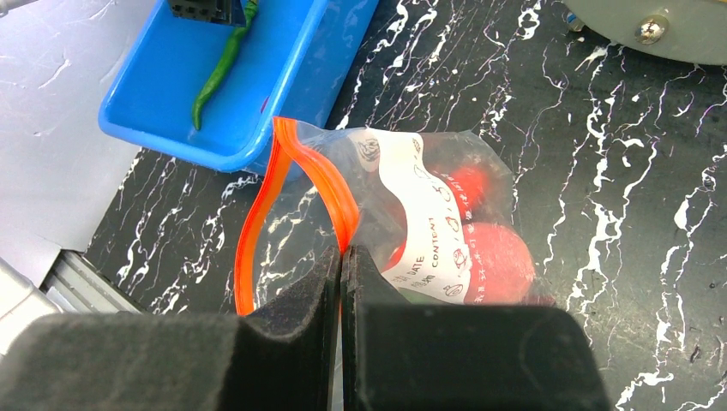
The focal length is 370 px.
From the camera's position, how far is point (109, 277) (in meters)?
0.58

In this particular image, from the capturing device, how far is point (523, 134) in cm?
39.1

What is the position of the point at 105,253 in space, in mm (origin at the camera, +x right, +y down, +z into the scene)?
(-426, 73, 605)

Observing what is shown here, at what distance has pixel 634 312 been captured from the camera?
308 mm

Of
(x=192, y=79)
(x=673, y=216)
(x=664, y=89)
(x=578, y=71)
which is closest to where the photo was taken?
(x=673, y=216)

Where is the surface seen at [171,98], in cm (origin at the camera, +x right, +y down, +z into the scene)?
(-29.4, -17.0, 56.5)

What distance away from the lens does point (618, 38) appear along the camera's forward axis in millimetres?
351

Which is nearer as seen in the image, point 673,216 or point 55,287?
point 673,216

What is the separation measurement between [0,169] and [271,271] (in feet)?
1.46

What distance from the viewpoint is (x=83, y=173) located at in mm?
625

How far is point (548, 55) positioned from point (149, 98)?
53.4cm

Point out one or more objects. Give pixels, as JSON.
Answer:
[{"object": "pink-red round fruit", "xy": [501, 261]}, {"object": "orange-red zipper", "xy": [257, 205]}]

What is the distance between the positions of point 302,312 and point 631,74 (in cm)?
42.8

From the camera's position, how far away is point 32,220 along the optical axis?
59.1 centimetres

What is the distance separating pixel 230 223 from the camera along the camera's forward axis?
0.52m

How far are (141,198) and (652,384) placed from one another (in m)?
0.69

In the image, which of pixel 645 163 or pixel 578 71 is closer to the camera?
pixel 645 163

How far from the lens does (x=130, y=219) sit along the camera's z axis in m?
0.60
